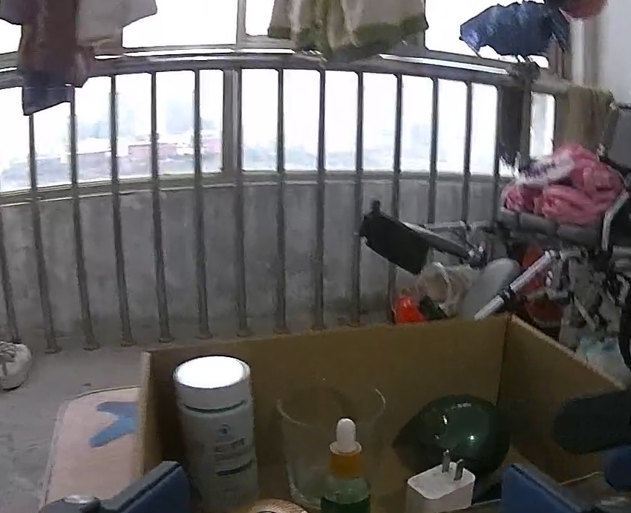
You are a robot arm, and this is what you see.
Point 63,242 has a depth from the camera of 1.93 metres.
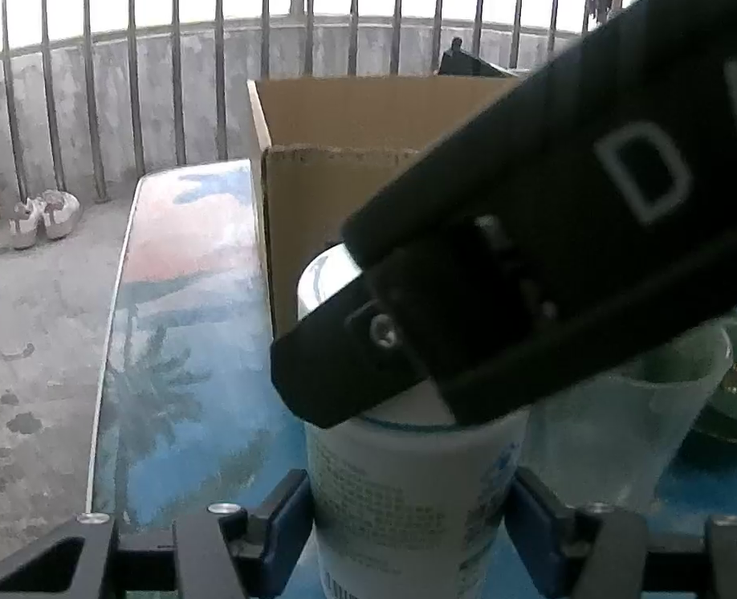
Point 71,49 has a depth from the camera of 1.71 metres.
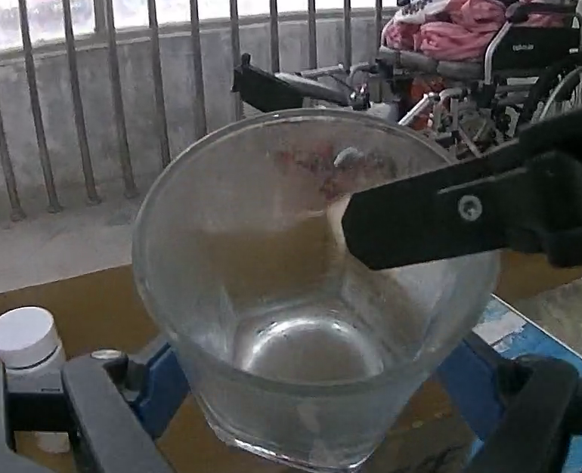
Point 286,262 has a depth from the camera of 0.15 metres.
